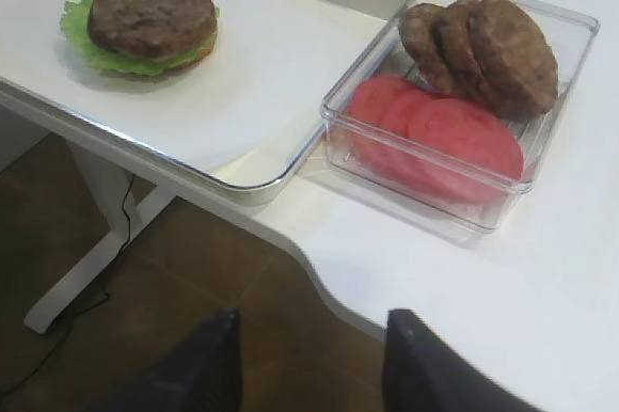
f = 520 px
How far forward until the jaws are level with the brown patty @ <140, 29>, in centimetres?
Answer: 29.3cm
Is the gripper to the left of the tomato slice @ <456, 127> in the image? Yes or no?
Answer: yes
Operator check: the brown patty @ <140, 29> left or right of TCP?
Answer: left
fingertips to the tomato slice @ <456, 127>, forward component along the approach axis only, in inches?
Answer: 9.3in
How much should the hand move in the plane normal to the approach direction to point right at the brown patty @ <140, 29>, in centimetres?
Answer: 12.1cm left and 7.0cm up
